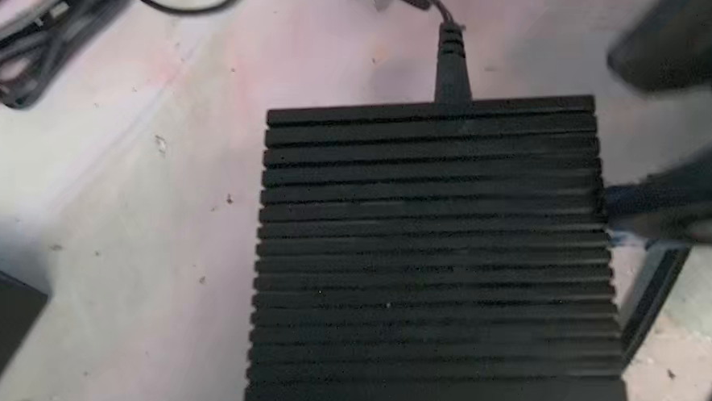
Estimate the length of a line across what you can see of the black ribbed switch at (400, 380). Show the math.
Physical size ~ 6.2 cm
Edges: (249, 383), (618, 378)
Apparent size = sqrt((618 - 249)**2 + (383 - 378)**2) = 369 px
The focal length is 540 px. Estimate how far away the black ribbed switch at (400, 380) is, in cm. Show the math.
Depth = focal length * physical size / apparent size = 540 * 6.2 / 369 = 9.1 cm
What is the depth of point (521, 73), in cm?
19.4
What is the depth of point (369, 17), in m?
0.209
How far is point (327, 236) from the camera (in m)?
0.098
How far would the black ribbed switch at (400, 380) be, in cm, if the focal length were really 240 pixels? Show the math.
Depth = focal length * physical size / apparent size = 240 * 6.2 / 369 = 4.0 cm
